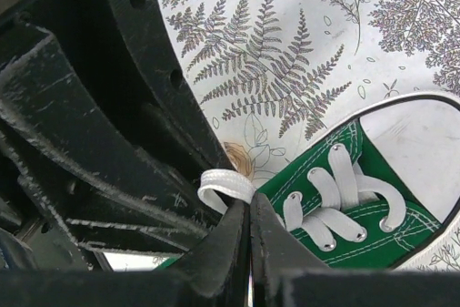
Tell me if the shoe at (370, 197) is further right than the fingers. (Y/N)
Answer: Y
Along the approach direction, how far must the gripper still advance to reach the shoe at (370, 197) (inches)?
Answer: 1.4in
